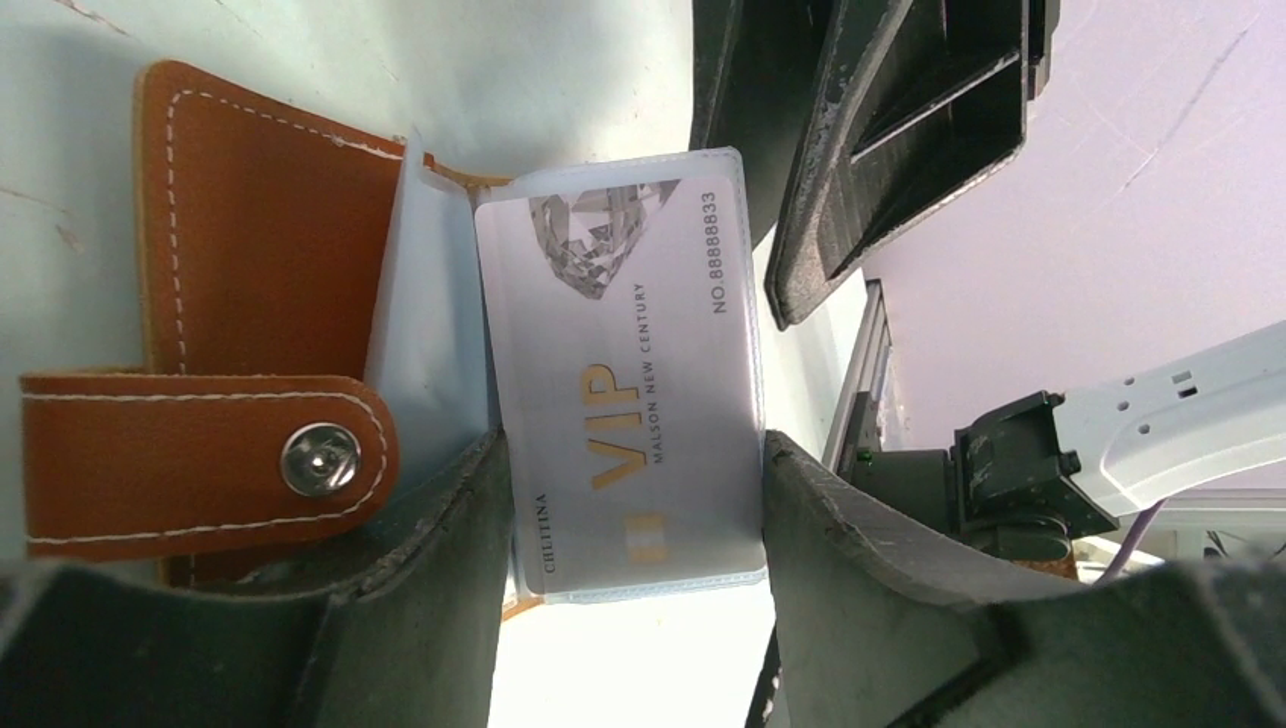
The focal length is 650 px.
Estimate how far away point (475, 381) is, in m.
0.135
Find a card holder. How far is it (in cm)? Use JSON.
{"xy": [153, 443], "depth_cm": 7.6}
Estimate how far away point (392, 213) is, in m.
0.125
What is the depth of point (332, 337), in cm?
11.4
